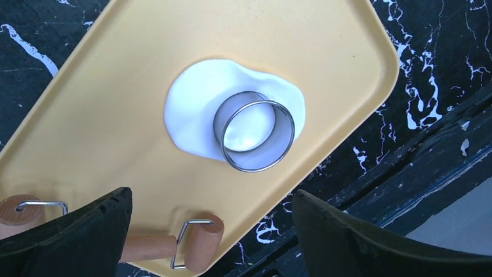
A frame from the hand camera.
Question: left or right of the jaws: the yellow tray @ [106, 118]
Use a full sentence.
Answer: To center on the yellow tray @ [106, 118], the arm must translate left.

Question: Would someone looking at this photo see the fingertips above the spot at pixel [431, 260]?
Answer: Yes.

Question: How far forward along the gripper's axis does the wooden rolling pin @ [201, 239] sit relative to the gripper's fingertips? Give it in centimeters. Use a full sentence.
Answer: The forward offset of the wooden rolling pin @ [201, 239] from the gripper's fingertips along the tool axis is 2.9 cm.

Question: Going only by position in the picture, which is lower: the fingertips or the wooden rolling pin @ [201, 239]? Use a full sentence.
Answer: In the picture, the wooden rolling pin @ [201, 239] appears lower than the fingertips.

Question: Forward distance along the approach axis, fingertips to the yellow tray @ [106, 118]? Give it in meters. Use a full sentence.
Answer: The approach depth from the fingertips to the yellow tray @ [106, 118] is about 0.081 m.

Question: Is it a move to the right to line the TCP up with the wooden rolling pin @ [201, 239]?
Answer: No

